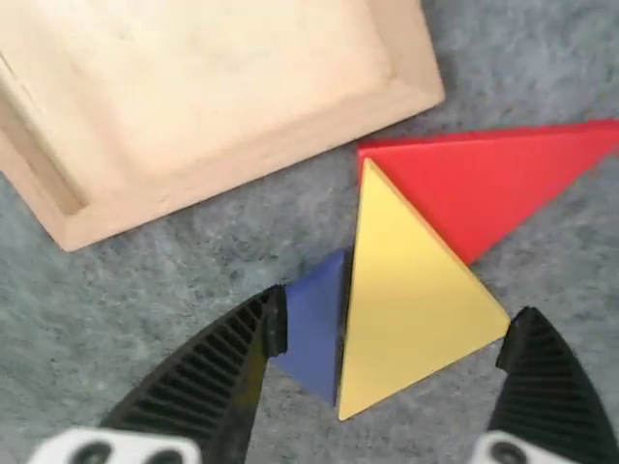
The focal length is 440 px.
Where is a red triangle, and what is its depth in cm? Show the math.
Location: (484, 185)
Edge pixels: (487, 131), (498, 240)
Size in pixels = √((498 - 487)² + (240 - 131)²) = 110 px
Physical size ≈ 3.4 cm
Distance = focal length · physical size / size in pixels = 440 · 3.4 / 110 = 13.6 cm
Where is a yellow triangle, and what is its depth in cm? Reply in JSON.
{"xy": [406, 280], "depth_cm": 13.5}
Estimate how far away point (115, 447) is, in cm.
7.4
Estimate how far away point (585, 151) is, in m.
0.124
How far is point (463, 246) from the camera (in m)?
0.138
